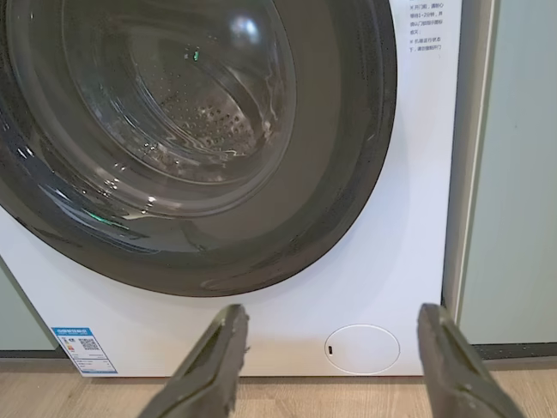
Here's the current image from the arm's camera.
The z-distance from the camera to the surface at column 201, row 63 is 0.466 m.
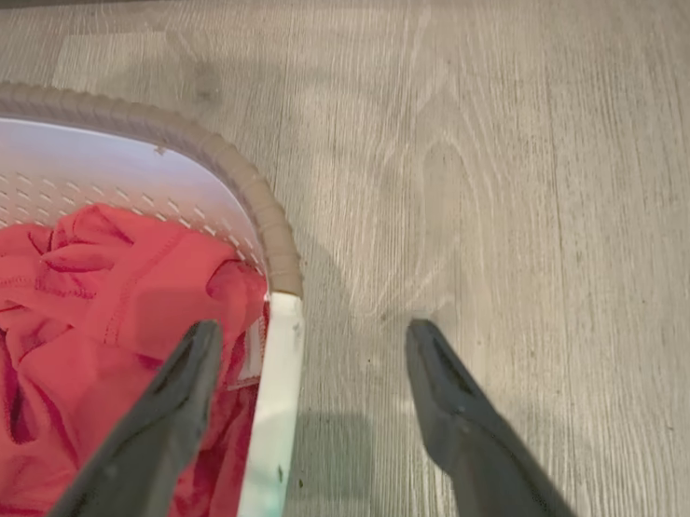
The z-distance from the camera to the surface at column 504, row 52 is 0.335 m.
